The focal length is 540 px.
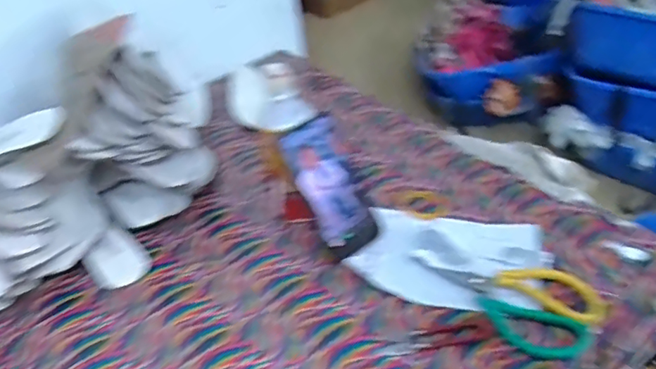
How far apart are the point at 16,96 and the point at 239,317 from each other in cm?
52.8

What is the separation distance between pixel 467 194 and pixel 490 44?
1.511 metres

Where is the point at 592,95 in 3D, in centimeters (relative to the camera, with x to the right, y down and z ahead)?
(83.5, -28.1, 171.4)

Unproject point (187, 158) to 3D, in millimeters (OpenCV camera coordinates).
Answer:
(-181, -34, 703)

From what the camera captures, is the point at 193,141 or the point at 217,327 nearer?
the point at 217,327

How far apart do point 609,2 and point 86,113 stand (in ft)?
5.680

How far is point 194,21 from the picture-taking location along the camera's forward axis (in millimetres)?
1072

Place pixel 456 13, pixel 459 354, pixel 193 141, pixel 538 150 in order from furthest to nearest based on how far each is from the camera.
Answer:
1. pixel 456 13
2. pixel 538 150
3. pixel 193 141
4. pixel 459 354

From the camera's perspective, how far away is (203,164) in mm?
717

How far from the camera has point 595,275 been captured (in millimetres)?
582

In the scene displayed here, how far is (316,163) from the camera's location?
61.2 cm

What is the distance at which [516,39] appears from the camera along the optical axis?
6.749 feet

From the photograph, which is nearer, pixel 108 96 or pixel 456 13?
pixel 108 96

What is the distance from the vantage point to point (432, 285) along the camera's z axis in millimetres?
594

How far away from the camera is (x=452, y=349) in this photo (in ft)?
1.749

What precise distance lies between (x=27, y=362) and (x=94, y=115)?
27.6cm

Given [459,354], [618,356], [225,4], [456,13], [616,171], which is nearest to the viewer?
[459,354]

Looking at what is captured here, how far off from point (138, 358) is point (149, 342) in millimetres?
20

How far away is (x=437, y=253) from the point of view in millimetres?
622

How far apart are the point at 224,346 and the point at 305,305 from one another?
0.095 m

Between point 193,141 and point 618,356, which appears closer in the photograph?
point 618,356

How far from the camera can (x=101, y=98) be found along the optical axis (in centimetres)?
63.1

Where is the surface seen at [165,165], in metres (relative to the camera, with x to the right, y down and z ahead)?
(-0.206, -0.025, 0.690)
